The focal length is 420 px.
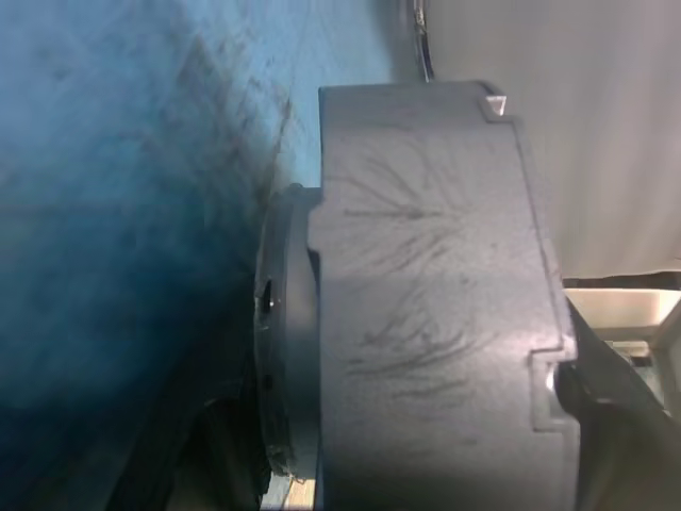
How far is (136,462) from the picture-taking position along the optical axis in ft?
0.200

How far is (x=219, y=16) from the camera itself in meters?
0.108

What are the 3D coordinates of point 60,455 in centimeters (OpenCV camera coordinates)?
(-4.2, 3.0, 6.2)

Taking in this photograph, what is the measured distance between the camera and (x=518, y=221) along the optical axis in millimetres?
60

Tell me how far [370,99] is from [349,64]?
17.4 centimetres

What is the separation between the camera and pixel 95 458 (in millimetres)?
66

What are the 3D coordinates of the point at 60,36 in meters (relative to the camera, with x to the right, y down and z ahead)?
(-0.043, -0.033, 0.063)

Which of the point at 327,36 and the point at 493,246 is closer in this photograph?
the point at 493,246

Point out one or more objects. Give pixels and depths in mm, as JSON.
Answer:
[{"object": "housing", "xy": [425, 298], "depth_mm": 56}]

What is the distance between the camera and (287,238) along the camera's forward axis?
0.262 feet

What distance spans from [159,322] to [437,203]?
0.054 m

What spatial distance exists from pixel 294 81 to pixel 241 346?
0.365 feet

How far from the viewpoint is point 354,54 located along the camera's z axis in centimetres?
23.9

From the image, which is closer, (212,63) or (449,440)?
(449,440)

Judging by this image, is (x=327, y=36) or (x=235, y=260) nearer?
(x=235, y=260)

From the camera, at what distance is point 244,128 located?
4.49 inches

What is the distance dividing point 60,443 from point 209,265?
1.69 inches

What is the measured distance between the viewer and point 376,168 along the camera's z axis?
6.2cm
